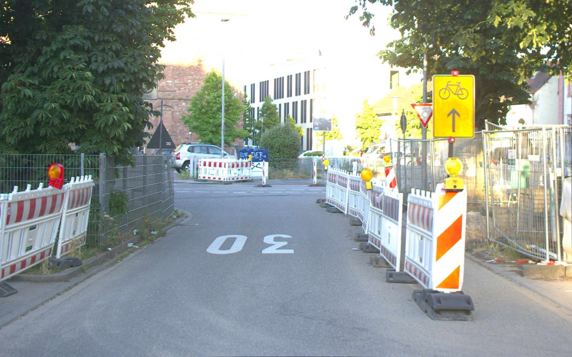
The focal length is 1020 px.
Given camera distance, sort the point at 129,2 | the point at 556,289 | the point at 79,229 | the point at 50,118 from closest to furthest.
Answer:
the point at 556,289 → the point at 79,229 → the point at 50,118 → the point at 129,2

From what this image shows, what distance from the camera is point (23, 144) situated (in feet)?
53.2

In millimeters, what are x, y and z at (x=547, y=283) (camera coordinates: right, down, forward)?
(3307, 1363, 12814)

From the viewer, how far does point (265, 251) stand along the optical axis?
640 inches

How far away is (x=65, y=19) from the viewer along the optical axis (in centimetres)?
1683

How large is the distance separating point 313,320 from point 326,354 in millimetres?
1632

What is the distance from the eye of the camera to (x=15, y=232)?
11.3 metres

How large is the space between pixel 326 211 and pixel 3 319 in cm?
1841

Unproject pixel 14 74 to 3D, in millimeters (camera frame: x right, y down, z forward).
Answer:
(-4630, -1709, 17545)

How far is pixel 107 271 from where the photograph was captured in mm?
13838

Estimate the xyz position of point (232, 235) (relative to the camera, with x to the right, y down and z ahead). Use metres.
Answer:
(-0.99, 1.16, 19.66)

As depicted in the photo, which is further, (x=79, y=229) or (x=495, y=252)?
(x=495, y=252)

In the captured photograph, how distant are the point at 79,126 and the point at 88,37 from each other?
1422 millimetres

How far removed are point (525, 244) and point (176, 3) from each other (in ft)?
51.5

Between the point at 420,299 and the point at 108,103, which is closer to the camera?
the point at 420,299

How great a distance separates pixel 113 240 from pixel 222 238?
11.7 feet

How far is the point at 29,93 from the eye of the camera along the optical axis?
15.2 metres

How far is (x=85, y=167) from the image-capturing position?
15556mm

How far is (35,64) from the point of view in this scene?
17.0 m

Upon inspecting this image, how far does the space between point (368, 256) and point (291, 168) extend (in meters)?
39.3

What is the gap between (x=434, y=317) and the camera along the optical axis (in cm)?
994

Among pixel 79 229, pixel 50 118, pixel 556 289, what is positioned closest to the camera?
pixel 556 289
